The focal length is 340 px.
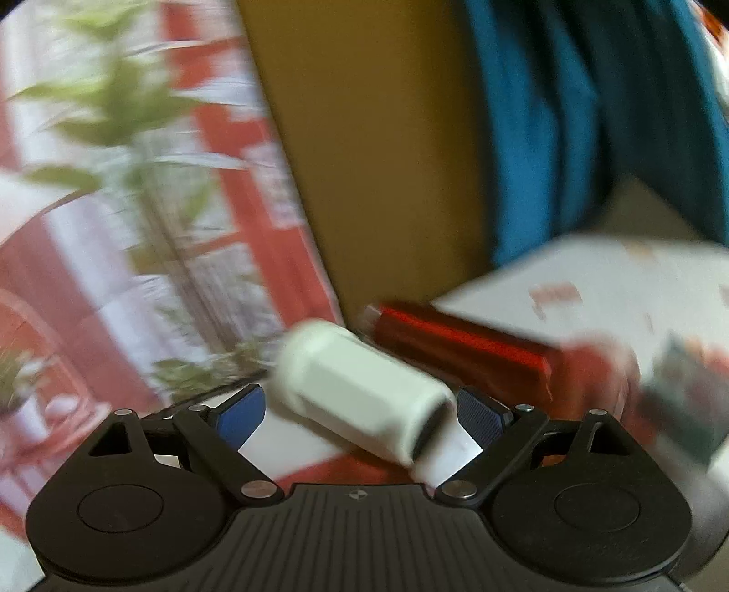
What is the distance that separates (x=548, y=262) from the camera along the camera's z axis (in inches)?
16.36

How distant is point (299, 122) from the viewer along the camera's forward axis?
1.468ft

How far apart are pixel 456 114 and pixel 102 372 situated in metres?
0.697

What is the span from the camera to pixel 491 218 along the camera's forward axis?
42.0 cm

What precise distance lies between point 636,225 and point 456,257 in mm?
320

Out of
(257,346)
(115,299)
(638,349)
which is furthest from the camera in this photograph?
(257,346)

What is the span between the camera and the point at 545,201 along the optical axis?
0.416 m

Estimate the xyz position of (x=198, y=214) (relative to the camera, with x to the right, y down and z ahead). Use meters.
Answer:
(-0.248, -0.146, 0.470)

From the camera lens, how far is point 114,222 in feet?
1.337

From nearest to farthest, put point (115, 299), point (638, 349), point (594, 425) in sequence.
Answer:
point (594, 425) → point (638, 349) → point (115, 299)

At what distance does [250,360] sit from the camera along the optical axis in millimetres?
599

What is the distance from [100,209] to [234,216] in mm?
224

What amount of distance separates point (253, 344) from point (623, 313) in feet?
1.880

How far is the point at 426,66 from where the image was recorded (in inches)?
13.24

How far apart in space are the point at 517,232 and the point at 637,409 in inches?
12.39

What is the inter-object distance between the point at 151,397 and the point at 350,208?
49.9 cm

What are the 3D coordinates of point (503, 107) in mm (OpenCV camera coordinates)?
(168, -234, 320)

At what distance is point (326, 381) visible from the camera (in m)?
0.254

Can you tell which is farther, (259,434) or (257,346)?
(257,346)

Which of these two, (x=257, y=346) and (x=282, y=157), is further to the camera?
(x=257, y=346)

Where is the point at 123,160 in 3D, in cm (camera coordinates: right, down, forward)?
(-34.9, -22.0, 37.8)

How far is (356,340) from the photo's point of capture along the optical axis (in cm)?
28.3
